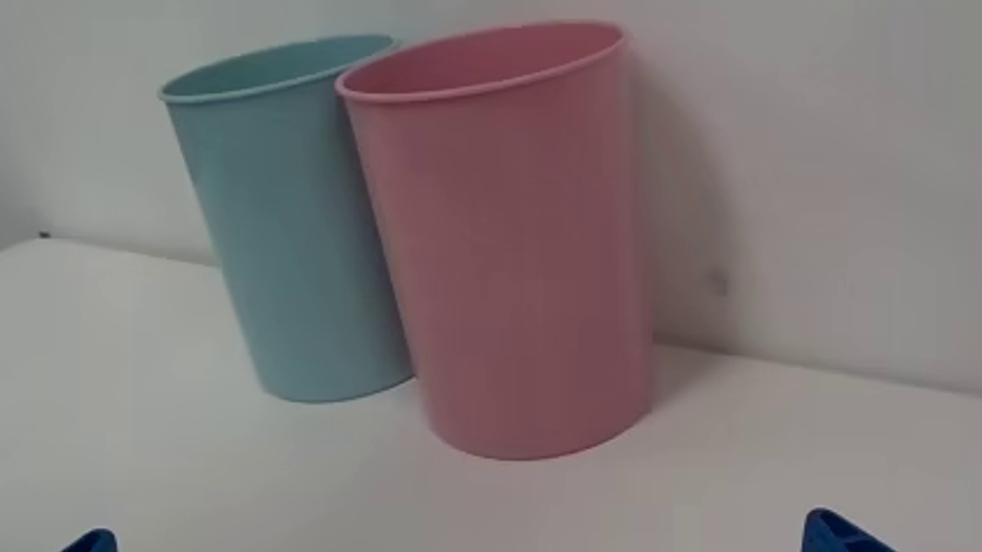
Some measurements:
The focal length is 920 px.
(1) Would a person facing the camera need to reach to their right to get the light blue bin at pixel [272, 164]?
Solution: yes
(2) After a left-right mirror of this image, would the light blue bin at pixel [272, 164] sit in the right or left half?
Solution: right
